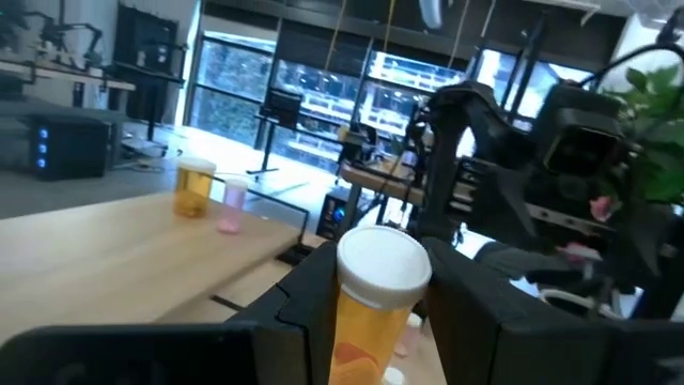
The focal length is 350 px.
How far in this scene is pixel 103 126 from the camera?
290.6cm

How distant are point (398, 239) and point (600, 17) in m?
5.404

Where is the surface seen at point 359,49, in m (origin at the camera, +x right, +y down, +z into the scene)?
(0.175, -1.810, 4.281)

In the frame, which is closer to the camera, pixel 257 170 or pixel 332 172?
pixel 257 170

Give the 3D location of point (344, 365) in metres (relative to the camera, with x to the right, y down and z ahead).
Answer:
(0.000, 0.051, 0.105)

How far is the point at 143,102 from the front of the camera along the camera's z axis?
3.898 meters

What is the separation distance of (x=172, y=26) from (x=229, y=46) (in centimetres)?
75.8

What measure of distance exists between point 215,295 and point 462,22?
458.2 cm

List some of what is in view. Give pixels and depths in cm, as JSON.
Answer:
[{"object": "white cap", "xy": [368, 299], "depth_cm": 9.0}]

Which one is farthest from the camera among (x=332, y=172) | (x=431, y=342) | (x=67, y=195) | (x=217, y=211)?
(x=332, y=172)

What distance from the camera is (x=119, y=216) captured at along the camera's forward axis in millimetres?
370

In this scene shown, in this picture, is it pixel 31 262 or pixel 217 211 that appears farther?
pixel 217 211

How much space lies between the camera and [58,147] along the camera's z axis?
265.4cm

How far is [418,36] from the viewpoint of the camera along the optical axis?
4.159m

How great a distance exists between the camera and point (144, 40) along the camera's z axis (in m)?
3.757

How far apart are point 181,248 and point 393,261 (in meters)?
0.307

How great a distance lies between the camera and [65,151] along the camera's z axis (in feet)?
8.897

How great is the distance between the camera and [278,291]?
0.233ft
